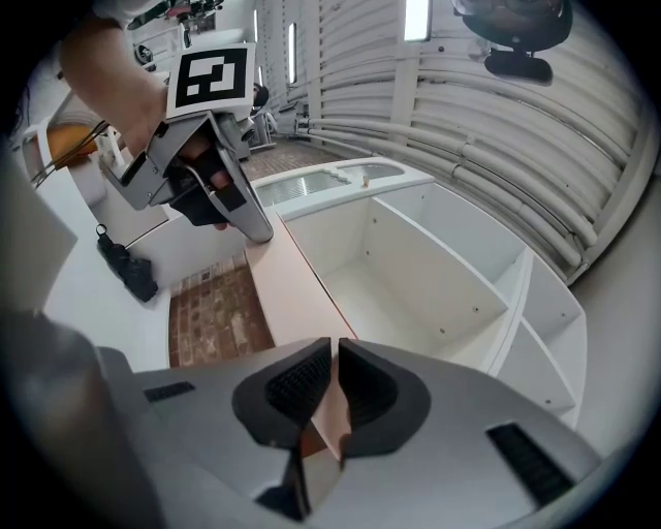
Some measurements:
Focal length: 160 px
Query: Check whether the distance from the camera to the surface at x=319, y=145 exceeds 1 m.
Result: yes
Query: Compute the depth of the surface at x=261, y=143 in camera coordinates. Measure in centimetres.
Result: 232.6 cm
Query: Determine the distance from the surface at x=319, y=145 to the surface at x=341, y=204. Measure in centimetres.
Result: 258.7 cm
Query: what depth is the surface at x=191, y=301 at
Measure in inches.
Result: 20.6 in
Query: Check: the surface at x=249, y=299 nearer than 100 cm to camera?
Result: yes
